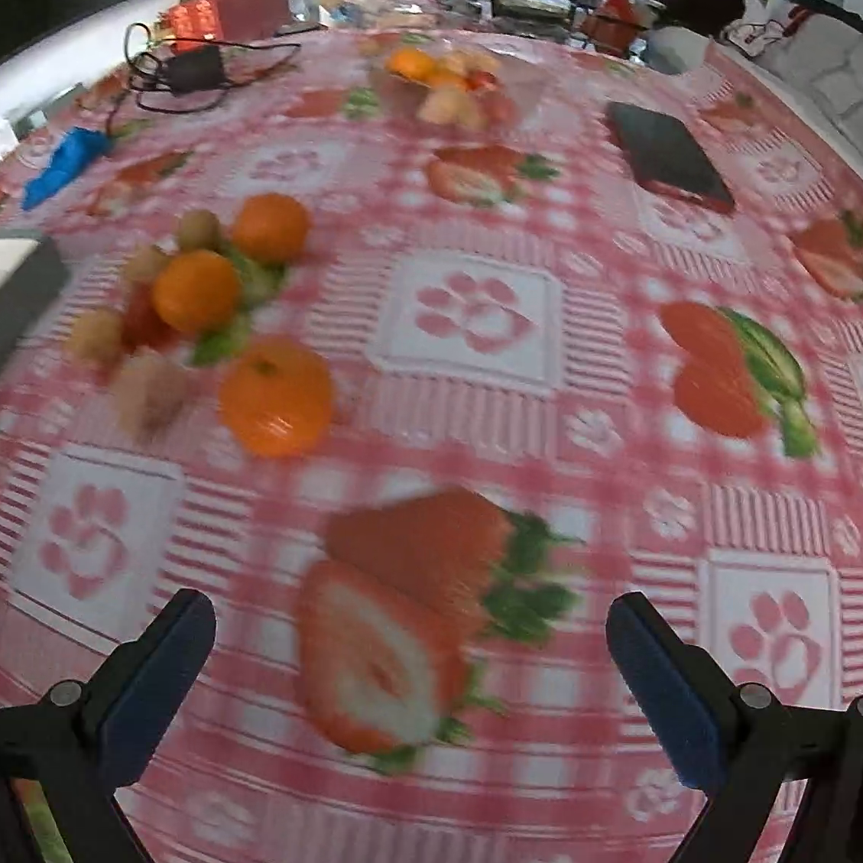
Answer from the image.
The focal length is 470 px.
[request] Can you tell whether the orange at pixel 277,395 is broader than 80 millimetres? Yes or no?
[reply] No.
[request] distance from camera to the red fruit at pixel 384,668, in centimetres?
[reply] 12.5 centimetres.
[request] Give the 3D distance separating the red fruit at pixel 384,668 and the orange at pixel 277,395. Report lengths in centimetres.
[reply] 8.5 centimetres.
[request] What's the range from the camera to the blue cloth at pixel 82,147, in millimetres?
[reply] 283 millimetres.
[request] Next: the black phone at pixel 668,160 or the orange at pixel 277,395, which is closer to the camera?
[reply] The orange.
